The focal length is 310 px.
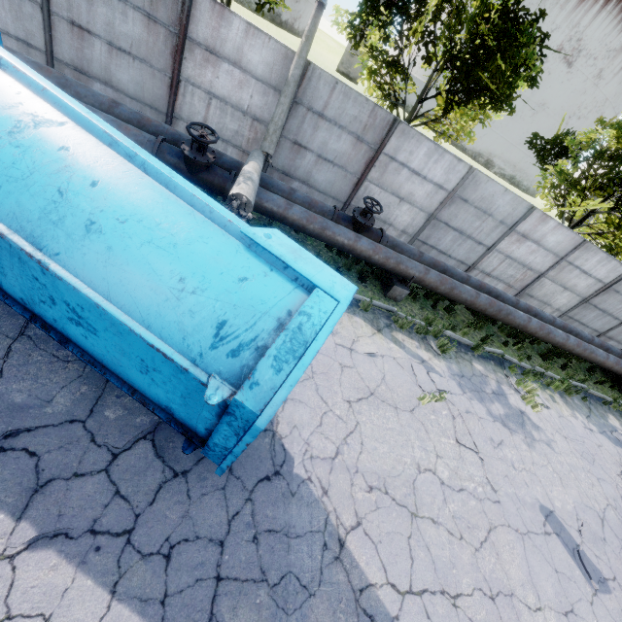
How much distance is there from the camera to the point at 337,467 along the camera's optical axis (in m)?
5.01

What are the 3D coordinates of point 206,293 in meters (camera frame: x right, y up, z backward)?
(-0.94, 0.16, -2.81)

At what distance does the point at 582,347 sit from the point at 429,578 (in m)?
10.8

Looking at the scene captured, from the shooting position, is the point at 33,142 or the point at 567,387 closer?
the point at 33,142

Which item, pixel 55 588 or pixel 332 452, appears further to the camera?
pixel 332 452

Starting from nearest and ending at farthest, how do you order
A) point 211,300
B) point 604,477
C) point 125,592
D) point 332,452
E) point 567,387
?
point 211,300 < point 125,592 < point 332,452 < point 604,477 < point 567,387

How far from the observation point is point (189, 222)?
3.04m

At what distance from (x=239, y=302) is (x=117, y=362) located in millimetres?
1779

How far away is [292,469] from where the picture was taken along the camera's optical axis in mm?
4645

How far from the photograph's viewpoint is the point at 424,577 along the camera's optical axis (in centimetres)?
450

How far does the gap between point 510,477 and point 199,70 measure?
40.3 feet

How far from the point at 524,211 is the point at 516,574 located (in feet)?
34.2

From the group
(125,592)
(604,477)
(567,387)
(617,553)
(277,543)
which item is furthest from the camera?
(567,387)

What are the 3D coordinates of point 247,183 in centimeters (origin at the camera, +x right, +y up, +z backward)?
(-130, 260, -633)

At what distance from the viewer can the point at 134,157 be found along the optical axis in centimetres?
317

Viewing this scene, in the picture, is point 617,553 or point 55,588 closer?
point 55,588

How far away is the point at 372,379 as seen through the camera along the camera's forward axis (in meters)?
6.77

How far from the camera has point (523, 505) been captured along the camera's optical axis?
6.35m

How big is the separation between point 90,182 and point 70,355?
256cm

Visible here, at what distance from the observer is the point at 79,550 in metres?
3.12

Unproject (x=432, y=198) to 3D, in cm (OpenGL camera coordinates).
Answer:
(409, 376, -1043)

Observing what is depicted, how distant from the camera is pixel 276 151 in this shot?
9.41m

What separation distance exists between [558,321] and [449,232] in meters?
5.40
